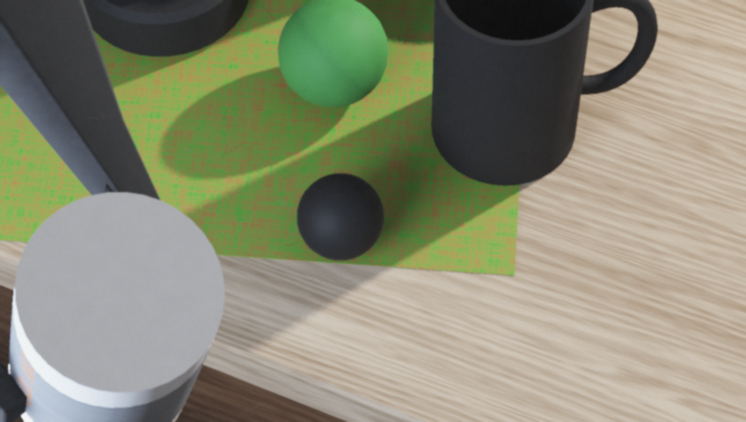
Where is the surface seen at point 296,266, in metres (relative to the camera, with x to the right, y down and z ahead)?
(-0.038, 0.028, 0.947)

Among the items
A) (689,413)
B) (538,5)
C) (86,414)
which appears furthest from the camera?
(538,5)

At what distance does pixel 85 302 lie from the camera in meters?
0.43

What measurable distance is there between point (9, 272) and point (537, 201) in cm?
26.7

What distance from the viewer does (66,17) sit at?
49.4 centimetres

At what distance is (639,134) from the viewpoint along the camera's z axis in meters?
0.99

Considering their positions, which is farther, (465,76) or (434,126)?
(434,126)

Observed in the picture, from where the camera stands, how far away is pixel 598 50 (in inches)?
40.18

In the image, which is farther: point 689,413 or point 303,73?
point 303,73

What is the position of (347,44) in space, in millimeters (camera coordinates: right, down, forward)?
(-13, -83, 957)

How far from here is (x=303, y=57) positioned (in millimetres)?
961

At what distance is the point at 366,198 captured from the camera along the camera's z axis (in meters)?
0.92

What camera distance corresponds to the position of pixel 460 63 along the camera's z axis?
905 mm

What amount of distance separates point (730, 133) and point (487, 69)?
162mm

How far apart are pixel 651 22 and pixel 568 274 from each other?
129 mm

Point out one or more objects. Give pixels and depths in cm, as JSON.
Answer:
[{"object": "bottle", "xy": [113, 311], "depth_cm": 43.6}, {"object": "mug", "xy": [519, 84], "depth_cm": 90.3}]

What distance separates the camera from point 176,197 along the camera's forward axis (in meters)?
0.97

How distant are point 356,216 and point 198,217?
92mm
